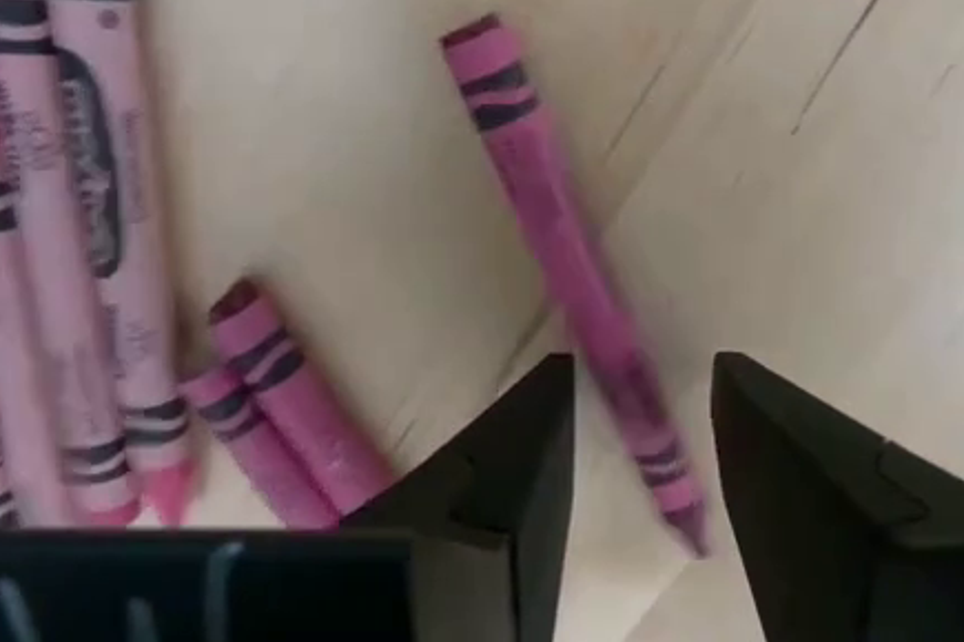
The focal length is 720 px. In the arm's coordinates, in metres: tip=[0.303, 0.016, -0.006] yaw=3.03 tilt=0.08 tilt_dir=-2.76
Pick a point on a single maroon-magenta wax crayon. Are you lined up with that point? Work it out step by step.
Single maroon-magenta wax crayon: at (568, 284)
Spot straight below the gripper: (652, 371)
Gap right in the image ~ -0.013 m
Gap up in the image ~ 0.016 m
Image right, in the arm's axes = (cos(yaw), sin(yaw)) = (cos(3.03), sin(3.03)) = (-0.994, 0.111)
Image up, in the arm's axes = (-sin(yaw), cos(yaw)) = (-0.111, -0.994)
Move = gap right * image right + gap up * image up = -0.013 * (-0.994, 0.111) + 0.016 * (-0.111, -0.994) = (0.011, -0.017) m
Goal = tip + move = (0.303, 0.016) + (0.011, -0.017) = (0.314, -0.001) m
Length of the move = sqrt(0.011**2 + (-0.017)**2) = 0.02025 m
Lined up (within 0.02 m)? 0.02025 >= 0.02, so no
